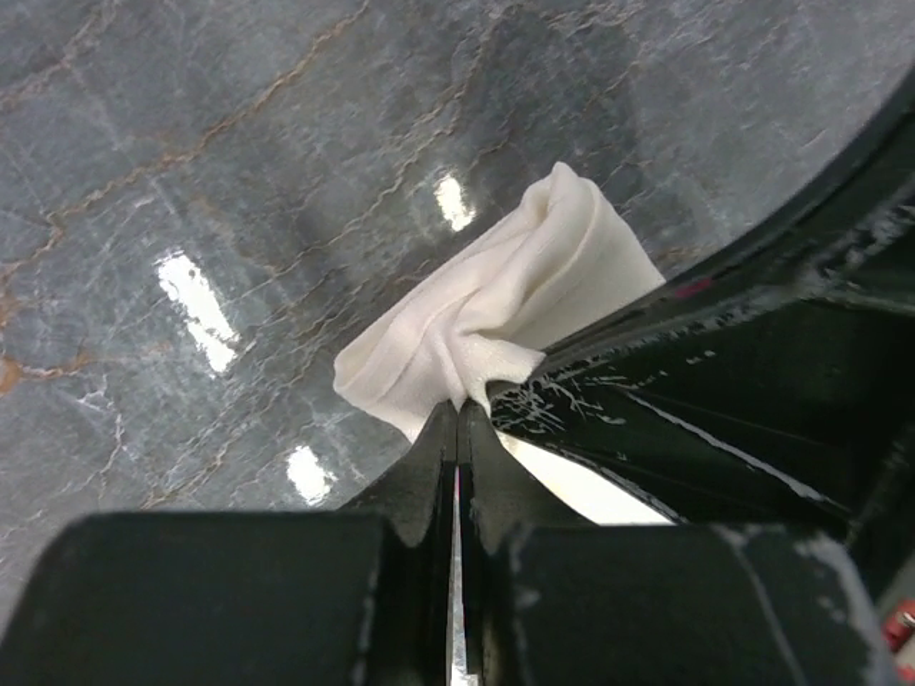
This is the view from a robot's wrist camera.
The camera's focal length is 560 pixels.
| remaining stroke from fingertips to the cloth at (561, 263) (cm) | 3 |
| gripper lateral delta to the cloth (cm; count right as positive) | 3 |
